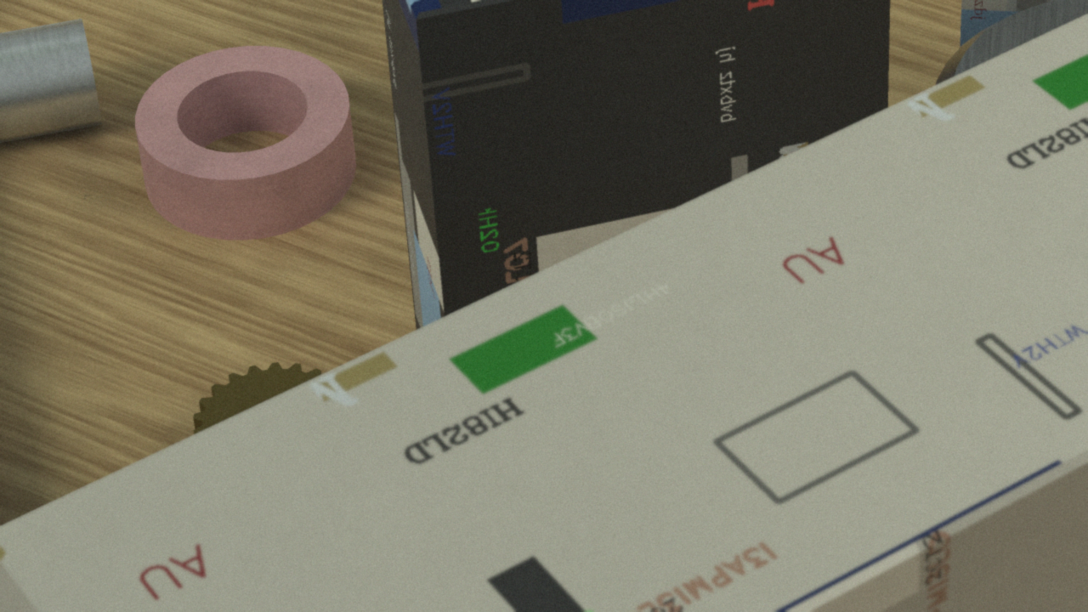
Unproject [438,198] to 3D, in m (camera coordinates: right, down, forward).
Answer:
(-0.020, -0.020, 0.628)

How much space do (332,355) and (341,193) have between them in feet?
0.186

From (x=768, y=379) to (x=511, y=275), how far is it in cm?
29.5

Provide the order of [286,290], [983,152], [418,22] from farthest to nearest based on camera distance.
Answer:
[286,290] → [418,22] → [983,152]

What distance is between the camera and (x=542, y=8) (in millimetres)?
606

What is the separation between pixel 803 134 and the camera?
2.103 ft

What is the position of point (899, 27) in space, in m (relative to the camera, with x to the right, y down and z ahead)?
(0.091, -0.072, 0.870)

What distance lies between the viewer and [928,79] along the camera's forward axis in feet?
2.798

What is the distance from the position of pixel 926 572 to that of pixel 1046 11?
14.59 inches

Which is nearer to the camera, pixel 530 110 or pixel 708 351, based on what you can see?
pixel 708 351

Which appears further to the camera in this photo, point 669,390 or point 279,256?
point 279,256

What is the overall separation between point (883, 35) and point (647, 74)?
4.6 centimetres

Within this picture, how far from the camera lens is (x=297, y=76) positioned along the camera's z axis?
32.92 inches

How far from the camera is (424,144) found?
623mm

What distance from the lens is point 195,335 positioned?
795mm

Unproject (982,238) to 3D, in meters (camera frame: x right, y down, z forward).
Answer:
(0.047, -0.007, 0.367)

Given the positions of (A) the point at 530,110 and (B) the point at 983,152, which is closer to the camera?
(B) the point at 983,152

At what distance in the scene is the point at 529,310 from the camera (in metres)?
0.362

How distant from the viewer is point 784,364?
0.353m

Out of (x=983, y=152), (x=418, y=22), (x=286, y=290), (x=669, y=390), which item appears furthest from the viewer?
(x=286, y=290)

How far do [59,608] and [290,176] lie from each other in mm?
482

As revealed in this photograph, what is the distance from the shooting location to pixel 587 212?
2.098 ft
